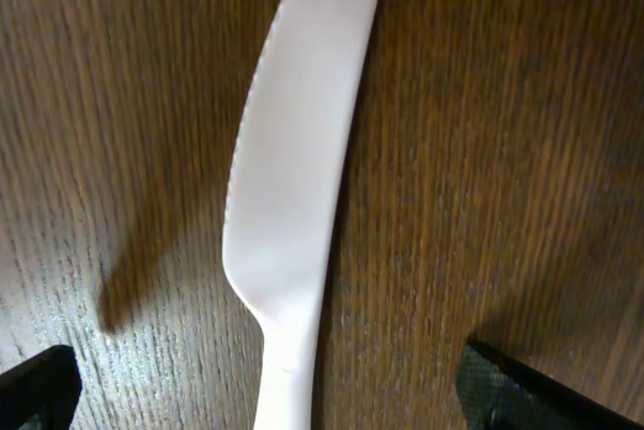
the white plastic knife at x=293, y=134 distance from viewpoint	0.08m
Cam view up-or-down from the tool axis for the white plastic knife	up
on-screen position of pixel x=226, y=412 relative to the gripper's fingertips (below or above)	below
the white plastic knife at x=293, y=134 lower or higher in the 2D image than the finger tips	higher
